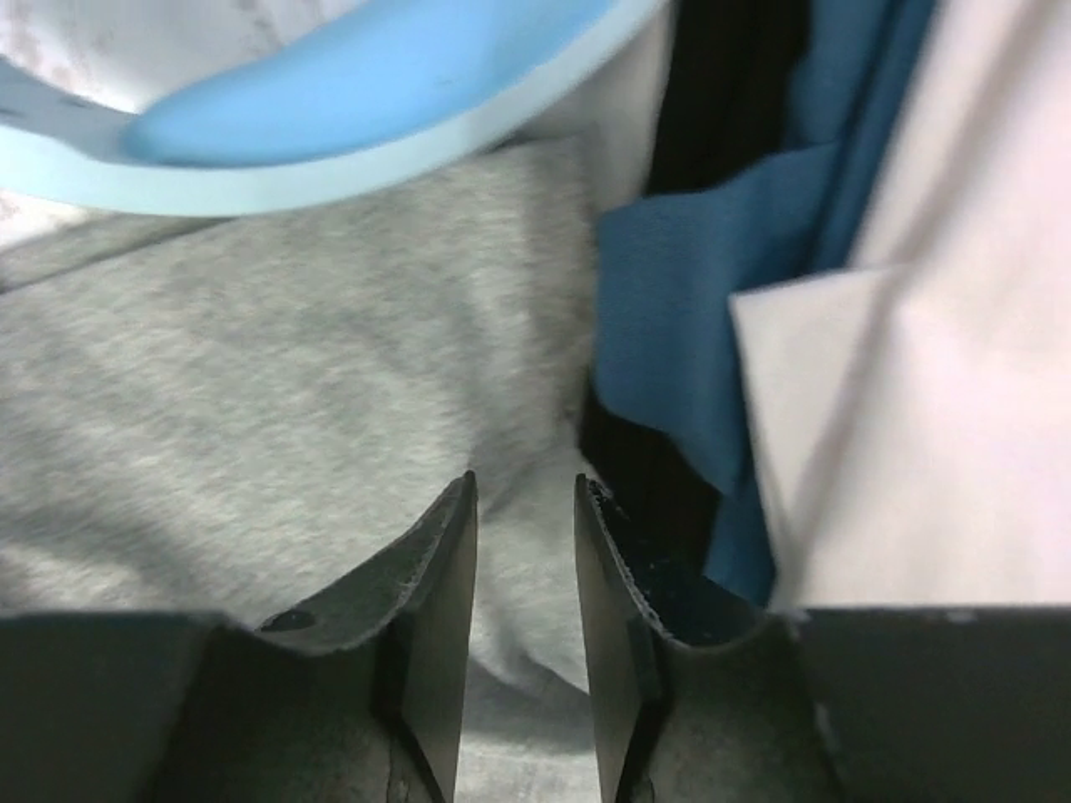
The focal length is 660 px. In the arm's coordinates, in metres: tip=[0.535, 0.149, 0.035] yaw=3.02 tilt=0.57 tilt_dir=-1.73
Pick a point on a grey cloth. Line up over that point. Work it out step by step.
Grey cloth: pixel (240, 400)
Going straight down, the gripper lands at: (522, 467)
Gap right in the picture ≈ -0.068 m
Gap up in the picture ≈ 0.018 m
Picture right, in the arm's axes = (cos(yaw), sin(yaw)) = (cos(3.02), sin(3.02)) = (-0.993, 0.121)
Picture up, in the arm's axes = (-sin(yaw), cos(yaw)) = (-0.121, -0.993)
Move = gap right * picture right + gap up * picture up = -0.068 * (-0.993, 0.121) + 0.018 * (-0.121, -0.993) = (0.065, -0.026) m
Target = tip + move = (0.535, 0.149) + (0.065, -0.026) = (0.600, 0.123) m
Distance to move = sqrt(0.065^2 + (-0.026)^2) = 0.070 m
Lined up to begin with (within 0.02 m)? 0.070 >= 0.02, so no
